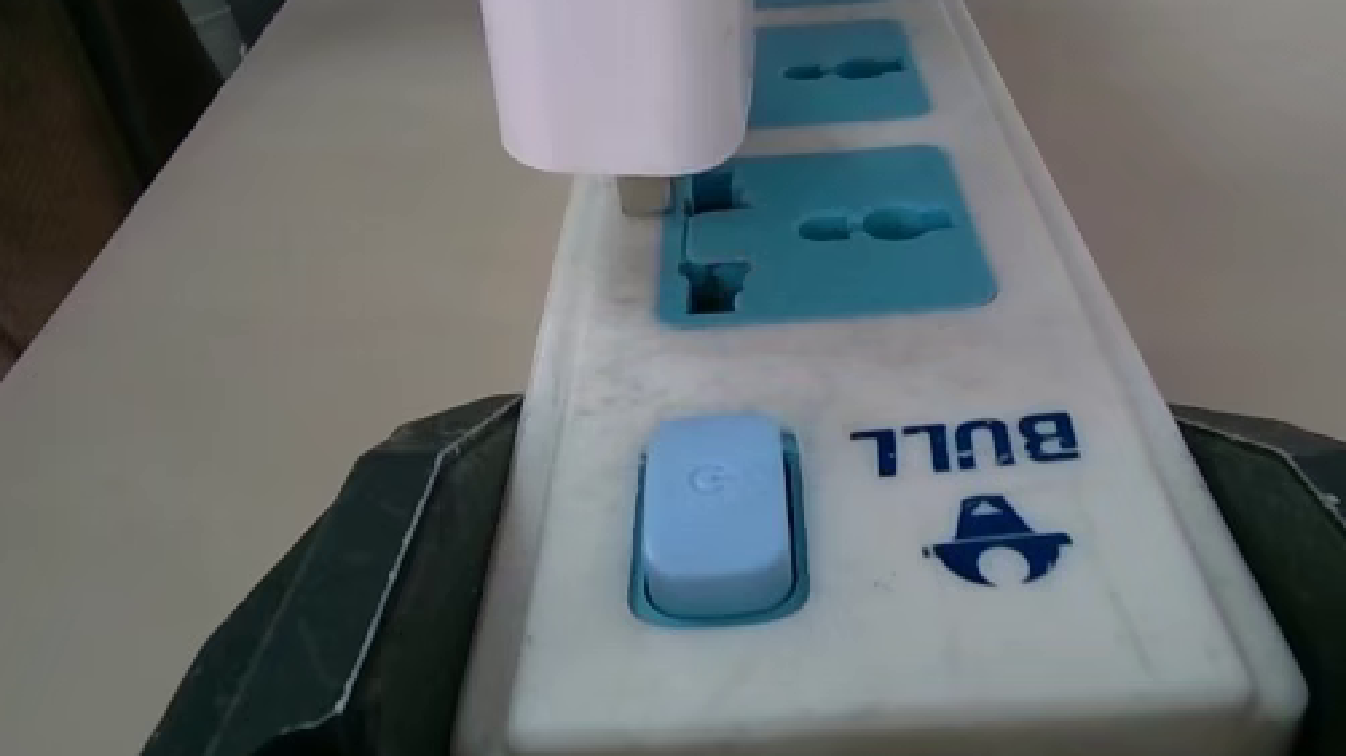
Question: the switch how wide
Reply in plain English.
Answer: The breadth of the switch is about 1.1cm.

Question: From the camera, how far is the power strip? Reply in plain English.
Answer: Along the camera's viewing axis, the power strip is 8.6cm out.

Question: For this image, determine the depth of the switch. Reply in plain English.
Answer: The switch is at a depth of 7.5cm.

